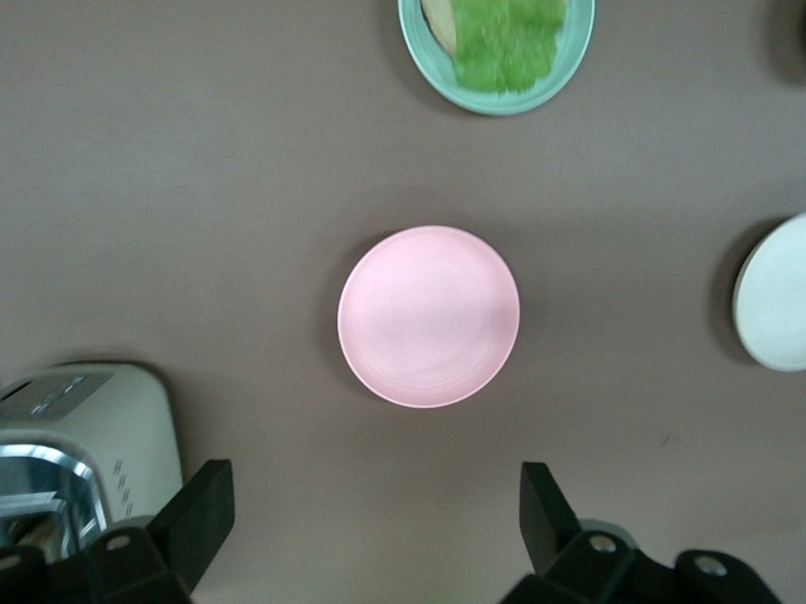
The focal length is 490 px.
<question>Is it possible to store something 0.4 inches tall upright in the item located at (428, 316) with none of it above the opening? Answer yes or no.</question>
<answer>yes</answer>
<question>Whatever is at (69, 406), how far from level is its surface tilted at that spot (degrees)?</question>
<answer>~89 deg</answer>
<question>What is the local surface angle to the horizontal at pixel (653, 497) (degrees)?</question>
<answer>~0 deg</answer>
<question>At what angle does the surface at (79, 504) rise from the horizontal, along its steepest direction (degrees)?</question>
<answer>~5 deg</answer>
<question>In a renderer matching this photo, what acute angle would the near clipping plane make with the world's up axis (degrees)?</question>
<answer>~75 deg</answer>
